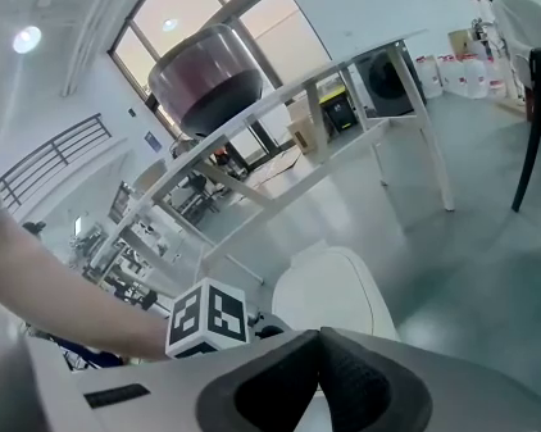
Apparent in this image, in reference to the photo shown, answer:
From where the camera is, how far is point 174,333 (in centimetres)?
18.2

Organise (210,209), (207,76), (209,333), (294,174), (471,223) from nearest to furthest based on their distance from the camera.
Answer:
(209,333) → (207,76) → (471,223) → (294,174) → (210,209)

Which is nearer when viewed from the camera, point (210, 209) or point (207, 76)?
point (207, 76)

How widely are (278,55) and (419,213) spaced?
325.2cm

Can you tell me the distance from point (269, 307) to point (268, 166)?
9.664 ft

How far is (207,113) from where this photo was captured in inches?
16.29

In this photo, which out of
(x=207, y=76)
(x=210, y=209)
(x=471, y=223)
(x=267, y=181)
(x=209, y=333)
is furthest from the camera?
(x=210, y=209)

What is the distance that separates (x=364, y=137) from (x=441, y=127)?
3.669ft

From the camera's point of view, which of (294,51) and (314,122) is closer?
(314,122)

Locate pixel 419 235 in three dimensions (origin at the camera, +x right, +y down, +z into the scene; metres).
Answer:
(0.633, 0.076, 0.669)

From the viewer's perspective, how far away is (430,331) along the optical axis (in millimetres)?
402

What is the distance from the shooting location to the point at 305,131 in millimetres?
2523

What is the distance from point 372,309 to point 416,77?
8.045ft

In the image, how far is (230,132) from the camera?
0.425 metres

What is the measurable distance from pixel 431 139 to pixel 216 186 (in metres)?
4.262

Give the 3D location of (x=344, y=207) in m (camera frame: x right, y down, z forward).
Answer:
(0.472, -0.064, 1.196)

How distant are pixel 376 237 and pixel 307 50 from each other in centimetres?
313.7

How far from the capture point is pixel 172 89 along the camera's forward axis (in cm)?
38.2

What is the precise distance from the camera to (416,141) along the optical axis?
3.961ft

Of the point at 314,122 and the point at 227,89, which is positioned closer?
the point at 227,89

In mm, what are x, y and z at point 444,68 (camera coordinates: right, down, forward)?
(1886, -1850, 1405)

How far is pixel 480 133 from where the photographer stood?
2.565ft

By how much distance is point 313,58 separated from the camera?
2.539 m
